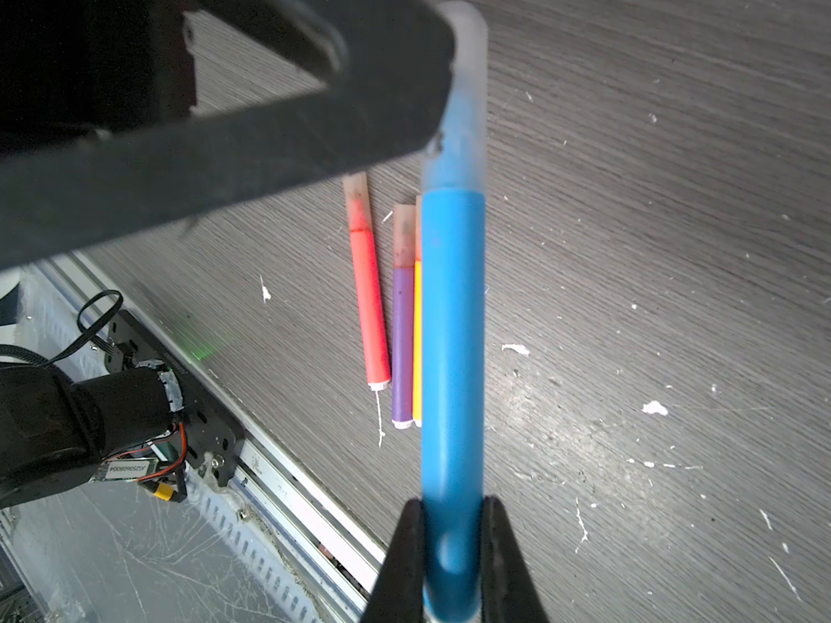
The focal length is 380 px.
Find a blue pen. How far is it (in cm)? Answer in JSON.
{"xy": [454, 340], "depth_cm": 8.3}
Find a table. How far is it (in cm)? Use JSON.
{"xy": [756, 253], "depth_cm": 16.7}
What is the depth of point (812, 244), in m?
0.158
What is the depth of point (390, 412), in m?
0.262
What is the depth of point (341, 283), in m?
0.266
